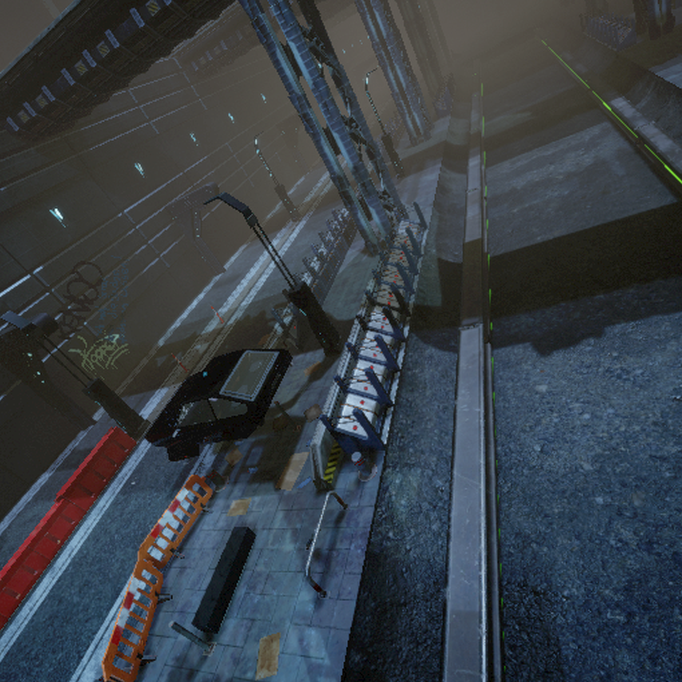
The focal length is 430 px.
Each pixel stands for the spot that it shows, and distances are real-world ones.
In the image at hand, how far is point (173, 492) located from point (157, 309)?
13533 millimetres

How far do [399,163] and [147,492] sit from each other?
66.9ft

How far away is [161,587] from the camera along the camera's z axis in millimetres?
9363

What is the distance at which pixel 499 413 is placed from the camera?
10078mm

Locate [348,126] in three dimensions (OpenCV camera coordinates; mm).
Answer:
(283, -8150, 15783)

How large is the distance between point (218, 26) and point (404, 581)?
105 feet

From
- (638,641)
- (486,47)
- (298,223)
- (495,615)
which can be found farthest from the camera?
(486,47)

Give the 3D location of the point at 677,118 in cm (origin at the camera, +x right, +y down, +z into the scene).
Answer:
(1296, -861, 1579)

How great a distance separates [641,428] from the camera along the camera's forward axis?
822 cm

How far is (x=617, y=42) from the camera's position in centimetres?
2309

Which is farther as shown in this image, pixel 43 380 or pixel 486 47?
pixel 486 47

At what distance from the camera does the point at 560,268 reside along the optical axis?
1303 centimetres

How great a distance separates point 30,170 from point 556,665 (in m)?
23.9

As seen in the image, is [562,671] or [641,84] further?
[641,84]

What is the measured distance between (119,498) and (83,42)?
608 inches

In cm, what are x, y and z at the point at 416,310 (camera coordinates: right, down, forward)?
(238, -98, 1335)

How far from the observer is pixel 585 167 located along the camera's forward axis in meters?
17.2

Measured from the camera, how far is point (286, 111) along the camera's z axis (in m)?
39.9

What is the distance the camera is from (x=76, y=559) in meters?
11.8

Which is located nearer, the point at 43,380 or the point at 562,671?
the point at 562,671

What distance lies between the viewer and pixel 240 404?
10.0 meters

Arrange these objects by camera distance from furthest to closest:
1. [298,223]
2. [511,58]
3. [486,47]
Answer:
[486,47], [511,58], [298,223]

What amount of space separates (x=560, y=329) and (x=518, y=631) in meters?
7.13
